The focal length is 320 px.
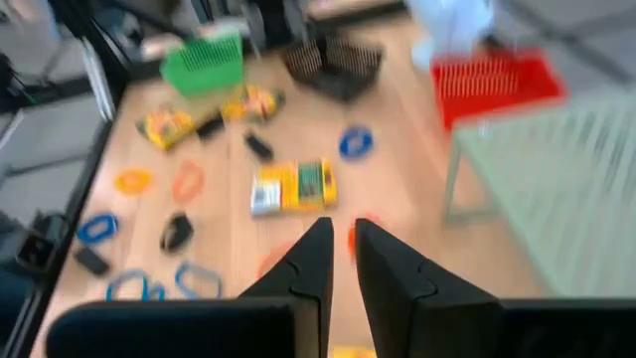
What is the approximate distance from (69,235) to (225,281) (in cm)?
26.7

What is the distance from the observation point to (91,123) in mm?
629

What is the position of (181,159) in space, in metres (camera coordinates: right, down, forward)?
(-0.221, -0.029, 0.524)

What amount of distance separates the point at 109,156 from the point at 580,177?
0.65m

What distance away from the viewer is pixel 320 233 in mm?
90

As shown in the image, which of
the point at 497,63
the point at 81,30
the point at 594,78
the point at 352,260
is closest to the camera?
the point at 352,260

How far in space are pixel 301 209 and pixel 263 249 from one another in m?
0.07

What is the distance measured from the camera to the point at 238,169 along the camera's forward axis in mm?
488

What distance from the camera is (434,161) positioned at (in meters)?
0.44

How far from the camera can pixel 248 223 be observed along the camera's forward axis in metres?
0.42

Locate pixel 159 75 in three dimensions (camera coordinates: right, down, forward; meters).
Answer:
(-0.347, -0.225, 0.707)

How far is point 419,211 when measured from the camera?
393mm

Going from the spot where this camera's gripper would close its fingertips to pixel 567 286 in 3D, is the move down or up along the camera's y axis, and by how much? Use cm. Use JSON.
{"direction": "down", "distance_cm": 4.7}

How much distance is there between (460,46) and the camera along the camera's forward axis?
1.667 feet

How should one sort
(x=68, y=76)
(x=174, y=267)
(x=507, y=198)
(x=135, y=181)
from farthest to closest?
(x=68, y=76) > (x=135, y=181) > (x=174, y=267) > (x=507, y=198)

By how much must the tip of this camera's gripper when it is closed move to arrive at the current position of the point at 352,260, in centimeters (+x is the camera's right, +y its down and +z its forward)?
(3.0, 7.6, 25.9)

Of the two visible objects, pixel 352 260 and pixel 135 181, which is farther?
pixel 135 181

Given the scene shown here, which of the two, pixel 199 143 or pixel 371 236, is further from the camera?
pixel 199 143

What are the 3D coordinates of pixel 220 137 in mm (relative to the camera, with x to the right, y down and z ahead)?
(-163, -67, 543)

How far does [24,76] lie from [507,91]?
0.98m

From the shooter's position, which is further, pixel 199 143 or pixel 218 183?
pixel 199 143

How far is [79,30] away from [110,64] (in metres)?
0.07

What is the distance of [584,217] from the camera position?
0.21 meters

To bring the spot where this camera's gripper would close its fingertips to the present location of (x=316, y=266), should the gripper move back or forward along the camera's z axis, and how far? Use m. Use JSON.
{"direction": "back", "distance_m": 0.039}

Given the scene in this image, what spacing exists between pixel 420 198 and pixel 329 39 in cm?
36.1

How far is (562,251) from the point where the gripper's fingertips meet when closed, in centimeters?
17.6

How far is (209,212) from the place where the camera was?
445 mm
